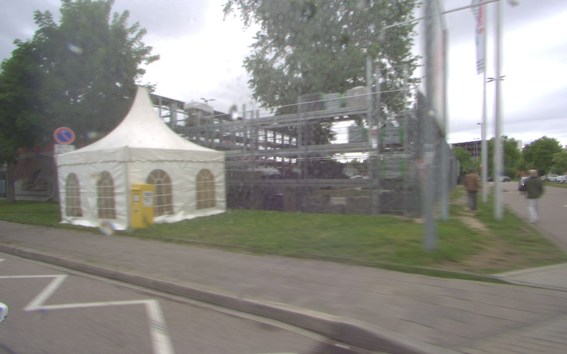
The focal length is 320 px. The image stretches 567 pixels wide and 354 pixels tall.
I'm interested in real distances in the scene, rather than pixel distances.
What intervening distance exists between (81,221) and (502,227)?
12.9 m

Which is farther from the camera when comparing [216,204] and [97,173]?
[216,204]

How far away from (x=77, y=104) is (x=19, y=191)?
53.2ft

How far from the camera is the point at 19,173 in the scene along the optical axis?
24.4 meters

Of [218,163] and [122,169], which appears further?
[218,163]

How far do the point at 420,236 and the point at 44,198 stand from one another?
25121 mm

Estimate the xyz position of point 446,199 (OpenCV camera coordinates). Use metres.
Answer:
(4.71, 0.62, 9.06)

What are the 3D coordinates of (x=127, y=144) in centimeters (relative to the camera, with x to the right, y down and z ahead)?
(-473, -95, 971)

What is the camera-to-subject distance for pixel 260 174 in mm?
13495

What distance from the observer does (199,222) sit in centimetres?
977

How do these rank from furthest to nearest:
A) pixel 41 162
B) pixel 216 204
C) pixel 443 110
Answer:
pixel 41 162
pixel 216 204
pixel 443 110

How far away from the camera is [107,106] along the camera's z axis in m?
14.5

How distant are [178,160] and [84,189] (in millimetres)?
3082

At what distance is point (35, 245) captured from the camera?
7.85 meters

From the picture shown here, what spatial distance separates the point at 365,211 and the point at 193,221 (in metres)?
5.88

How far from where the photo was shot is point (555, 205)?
676 inches

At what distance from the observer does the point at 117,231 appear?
9.07m

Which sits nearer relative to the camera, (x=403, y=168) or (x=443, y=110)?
(x=443, y=110)

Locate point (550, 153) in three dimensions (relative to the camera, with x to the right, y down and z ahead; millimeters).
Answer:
(42530, -3562, 49939)

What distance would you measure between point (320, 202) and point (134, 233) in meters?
6.55

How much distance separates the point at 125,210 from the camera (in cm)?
920

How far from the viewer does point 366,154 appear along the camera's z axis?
10656 mm

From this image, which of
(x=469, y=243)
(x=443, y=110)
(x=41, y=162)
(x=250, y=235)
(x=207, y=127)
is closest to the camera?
(x=469, y=243)
